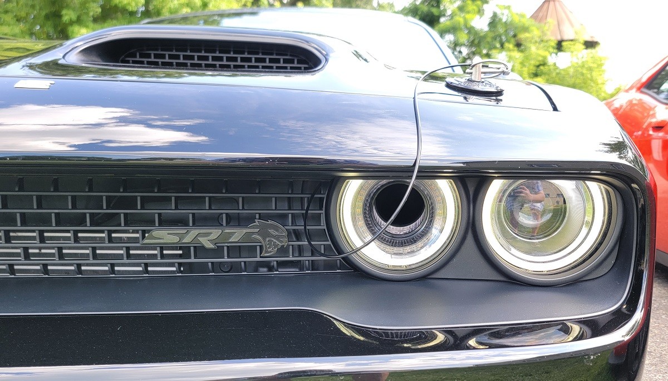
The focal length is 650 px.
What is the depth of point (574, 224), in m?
0.99
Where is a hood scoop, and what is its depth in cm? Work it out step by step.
Location: (199, 54)
Edges: (69, 53), (323, 59)
Size in the image = sqrt((323 - 69)**2 + (59 - 53)**2) = 254 px
Real size ~ 54.3 cm
Distance = focal length * real size / size in the image = 650 * 54.3 / 254 = 139.0 cm
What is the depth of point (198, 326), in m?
0.89
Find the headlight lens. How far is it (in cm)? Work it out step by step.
Location: (545, 223)
Edges: (483, 229), (611, 218)
Size in the image = sqrt((611 - 483)**2 + (229 - 218)**2) = 128 px
Real size ~ 19.5 cm
Distance = focal length * real size / size in the image = 650 * 19.5 / 128 = 99.0 cm
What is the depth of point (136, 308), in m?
0.93
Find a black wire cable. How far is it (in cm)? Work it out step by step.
Location: (409, 183)
Edges: (325, 257), (464, 63)
Size in the image = sqrt((464 - 325)**2 + (257 - 63)**2) = 239 px
Real size ~ 32.7 cm
Distance = focal length * real size / size in the image = 650 * 32.7 / 239 = 88.9 cm
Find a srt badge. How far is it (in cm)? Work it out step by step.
Location: (223, 236)
Edges: (141, 241), (287, 236)
Size in the image = sqrt((287 - 141)**2 + (241 - 236)**2) = 146 px
Real size ~ 22.1 cm
Distance = focal length * real size / size in the image = 650 * 22.1 / 146 = 98.4 cm
